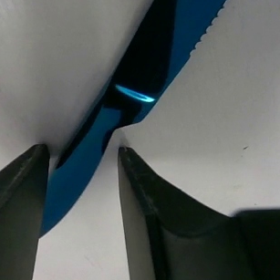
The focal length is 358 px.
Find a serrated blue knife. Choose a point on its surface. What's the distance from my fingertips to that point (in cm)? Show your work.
Where the fingertips would meet: at (84, 154), depth ~ 14.9 cm
Serrated blue knife: at (197, 15), depth ~ 10.4 cm
Ahead = object depth - fingertip depth = 10.4 - 14.9 = -4.5 cm
Right of the fingertips ~ 3.5 cm
Down from the fingertips ~ -4.5 cm
Total distance = sqrt(ahead**2 + right**2 + down**2) = sqrt((-4.5)**2 + 3.5**2 + (-4.5)**2) = 7.3 cm
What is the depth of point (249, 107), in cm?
13.0
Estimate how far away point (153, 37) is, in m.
0.11
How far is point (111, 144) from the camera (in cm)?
14.4
